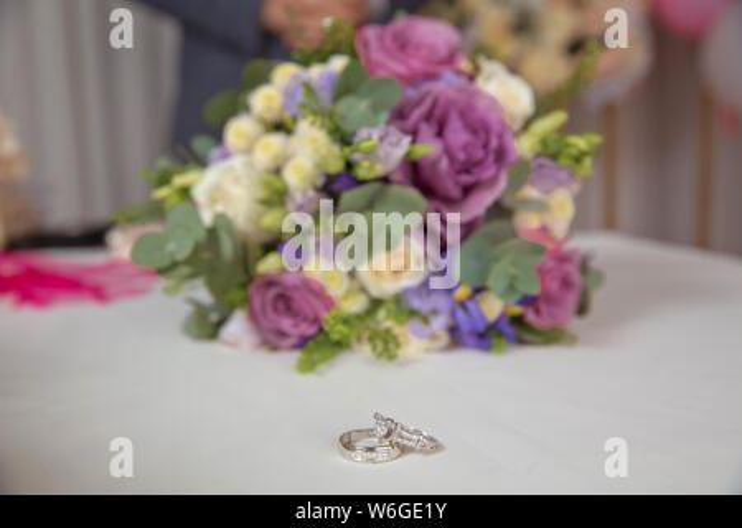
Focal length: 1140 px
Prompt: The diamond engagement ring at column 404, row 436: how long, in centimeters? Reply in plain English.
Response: In real life, the diamond engagement ring at column 404, row 436 is about 3.0 cm long.

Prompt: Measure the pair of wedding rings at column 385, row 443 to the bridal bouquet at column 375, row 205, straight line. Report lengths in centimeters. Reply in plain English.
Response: The pair of wedding rings at column 385, row 443 and the bridal bouquet at column 375, row 205 sit about 15.2 cm from each other.

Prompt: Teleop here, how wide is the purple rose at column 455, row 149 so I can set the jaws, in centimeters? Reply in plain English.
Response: For the purple rose at column 455, row 149, the width is 7.4 cm.

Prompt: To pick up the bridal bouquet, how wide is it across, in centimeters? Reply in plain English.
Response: Side to side, the width of the bridal bouquet is about 24.1 cm.

